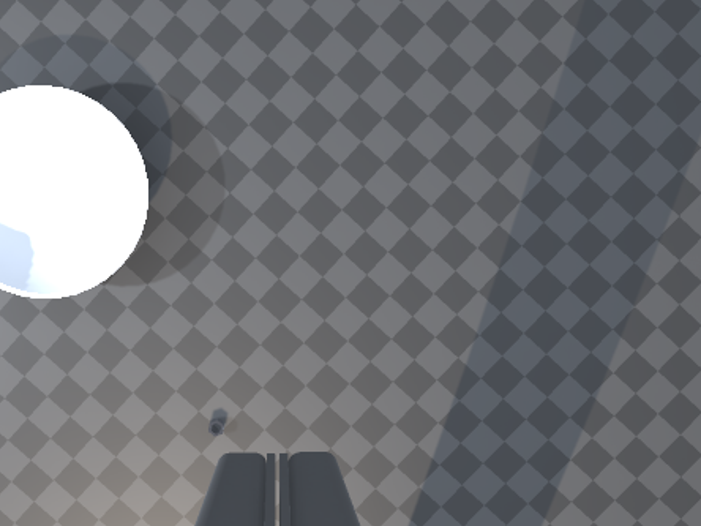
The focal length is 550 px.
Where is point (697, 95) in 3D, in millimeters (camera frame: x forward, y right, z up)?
(365, 215, 106)

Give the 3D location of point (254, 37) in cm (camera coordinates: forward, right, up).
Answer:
(33.4, -6.0, 14.2)

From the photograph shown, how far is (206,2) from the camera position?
328 mm

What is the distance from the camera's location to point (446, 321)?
0.37 meters

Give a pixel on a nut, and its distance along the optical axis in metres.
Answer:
(217, 432), 0.364 metres

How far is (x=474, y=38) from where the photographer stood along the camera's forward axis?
1.139ft

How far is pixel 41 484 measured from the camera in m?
0.36

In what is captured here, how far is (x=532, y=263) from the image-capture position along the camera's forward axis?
0.37 meters

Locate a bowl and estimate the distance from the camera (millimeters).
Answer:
[43,191], 331 millimeters

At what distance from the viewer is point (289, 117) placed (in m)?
0.34

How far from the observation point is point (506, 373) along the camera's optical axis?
0.38 metres

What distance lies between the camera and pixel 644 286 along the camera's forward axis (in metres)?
0.38
